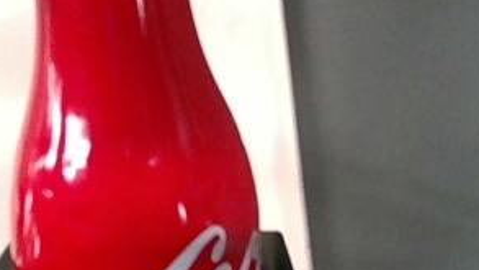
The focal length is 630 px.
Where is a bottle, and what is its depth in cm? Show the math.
Pixel: (134, 239)
Edges: (25, 121), (232, 121)
Size in pixels = 232 - 25 = 207 px
Physical size ≈ 3.7 cm
Distance from the camera = focal length · physical size / size in pixels = 630 · 3.7 / 207 = 11.3 cm
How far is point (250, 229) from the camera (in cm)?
11.6
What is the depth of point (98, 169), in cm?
10.2
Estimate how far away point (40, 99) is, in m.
0.108
